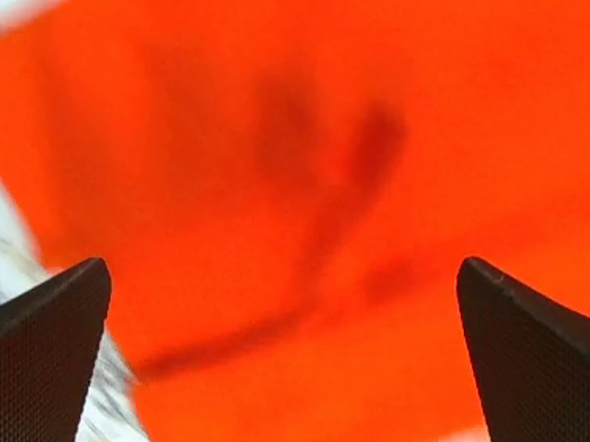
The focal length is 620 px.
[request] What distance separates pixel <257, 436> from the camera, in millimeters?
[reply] Depth: 297 millimeters.
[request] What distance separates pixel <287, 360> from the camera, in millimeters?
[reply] Depth: 286 millimeters.
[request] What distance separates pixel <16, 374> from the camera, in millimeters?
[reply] Depth: 100 millimeters.
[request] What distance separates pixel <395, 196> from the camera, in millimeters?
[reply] Depth: 263 millimeters.
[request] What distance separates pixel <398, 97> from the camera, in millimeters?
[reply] Depth: 251 millimeters.
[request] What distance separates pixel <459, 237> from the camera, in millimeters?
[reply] Depth: 266 millimeters.
